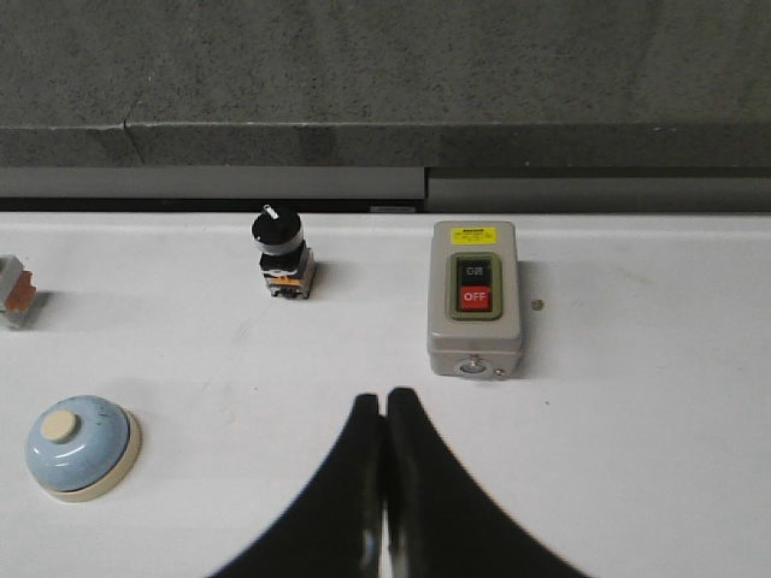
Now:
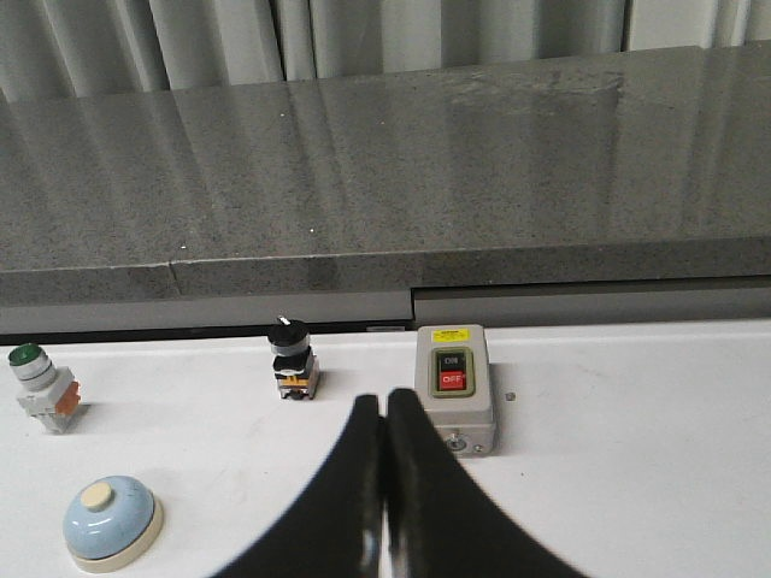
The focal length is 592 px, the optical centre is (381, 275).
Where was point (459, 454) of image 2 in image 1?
[477, 376]
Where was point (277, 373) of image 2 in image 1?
[265, 273]
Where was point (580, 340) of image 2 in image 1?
[623, 234]
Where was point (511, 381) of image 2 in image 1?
[539, 285]
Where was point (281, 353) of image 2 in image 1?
[268, 251]
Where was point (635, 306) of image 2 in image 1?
[696, 195]
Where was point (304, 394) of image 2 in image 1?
[297, 293]
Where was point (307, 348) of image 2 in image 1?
[301, 243]
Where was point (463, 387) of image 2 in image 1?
[487, 307]
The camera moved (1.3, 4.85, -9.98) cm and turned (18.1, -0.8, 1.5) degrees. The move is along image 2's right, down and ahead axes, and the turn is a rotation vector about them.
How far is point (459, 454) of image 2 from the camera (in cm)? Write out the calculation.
Match in image 1: (477, 376)
Lens distortion: small
With the camera's turn undone = (477, 376) rotated by (-18.1, 0.8, -1.5) degrees = (503, 584)
Parallax in y = 584 - 454 = 130 px
Pixels from centre = 584 - 275 = 309 px
Depth = (focal length × move down - pixels from centre × move ahead) / parallax = (592 × 4.85 - 309 × (-9.98)) / 130 = (2871.2 - (-3083.82)) / 130 = 5955.02 / 130 = 45.8 cm
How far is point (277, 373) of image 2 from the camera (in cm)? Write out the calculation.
Match in image 1: (265, 273)
Lens distortion: small
With the camera's turn undone = (265, 273) rotated by (-18.1, 0.8, -1.5) degrees = (270, 469)
Parallax in y = 469 - 373 = 96 px
Pixels from centre = 469 - 275 = 194 px
Depth = (focal length × move down - pixels from centre × move ahead) / parallax = (592 × 4.85 - 194 × (-9.98)) / 96 = (2871.2 - (-1936.12)) / 96 = 4807.32 / 96 = 50.1 cm
